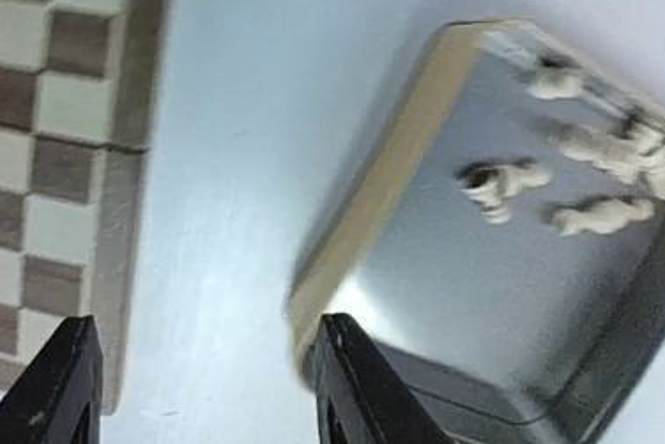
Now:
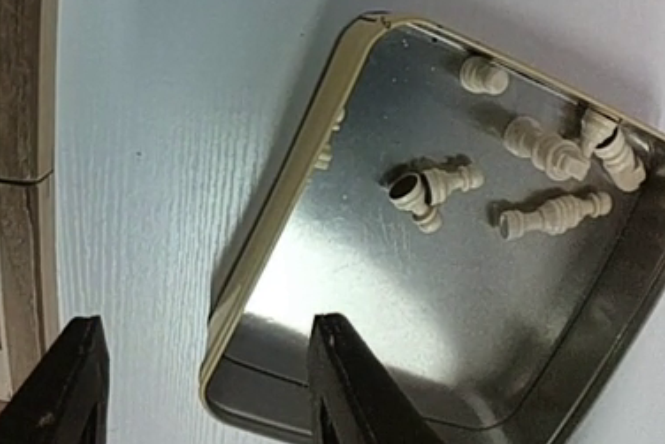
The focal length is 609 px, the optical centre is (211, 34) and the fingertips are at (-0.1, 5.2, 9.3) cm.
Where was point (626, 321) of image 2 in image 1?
[655, 327]
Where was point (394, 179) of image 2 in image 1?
[469, 172]
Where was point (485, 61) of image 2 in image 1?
[558, 70]
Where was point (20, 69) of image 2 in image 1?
[143, 41]
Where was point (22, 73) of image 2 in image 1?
[145, 45]
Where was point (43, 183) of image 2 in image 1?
[146, 154]
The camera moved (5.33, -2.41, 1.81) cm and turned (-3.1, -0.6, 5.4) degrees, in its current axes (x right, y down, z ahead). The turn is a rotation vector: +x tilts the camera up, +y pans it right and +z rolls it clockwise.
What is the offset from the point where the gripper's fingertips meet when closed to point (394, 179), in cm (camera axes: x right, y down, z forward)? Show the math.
Same point in image 1: (469, 172)
Lens distortion: too large to triangulate
Depth: about 26.1 cm
Right of the camera: about 8.2 cm
Down from the camera: about 6.5 cm
From the fingertips = (right, down, depth) - fingertips = (8.2, 6.5, 26.1) - (-0.1, 5.2, 9.3) = (8.3, 1.3, 16.8) cm
Is that point where the fingertips would close? no
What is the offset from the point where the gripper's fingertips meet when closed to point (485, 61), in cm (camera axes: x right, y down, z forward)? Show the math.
Same point in image 1: (558, 70)
Lens distortion: too large to triangulate
Depth: about 24.1 cm
Right of the camera: about 11.6 cm
Down from the camera: about 1.1 cm
From the fingertips = (right, down, depth) - fingertips = (11.6, 1.1, 24.1) - (-0.1, 5.2, 9.3) = (11.7, -4.1, 14.8) cm
Is that point where the fingertips would close? no
